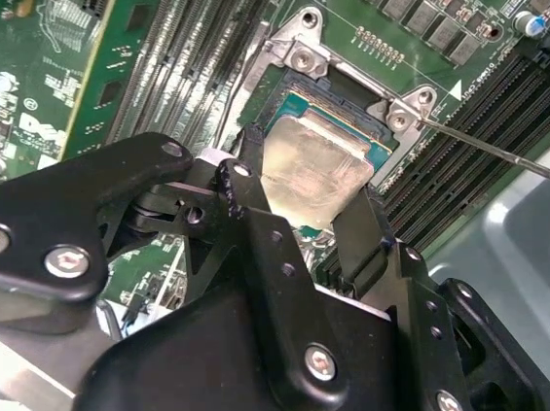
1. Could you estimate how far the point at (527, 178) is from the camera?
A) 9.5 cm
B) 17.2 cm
B) 17.2 cm
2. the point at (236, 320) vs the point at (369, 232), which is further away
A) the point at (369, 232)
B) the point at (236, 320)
A) the point at (369, 232)
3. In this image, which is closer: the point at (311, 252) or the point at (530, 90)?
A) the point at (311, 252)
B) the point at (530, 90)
B) the point at (530, 90)
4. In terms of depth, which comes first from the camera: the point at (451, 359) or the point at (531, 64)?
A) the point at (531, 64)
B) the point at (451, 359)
B) the point at (451, 359)
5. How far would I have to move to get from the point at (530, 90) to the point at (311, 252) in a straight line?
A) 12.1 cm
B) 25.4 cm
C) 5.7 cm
A) 12.1 cm
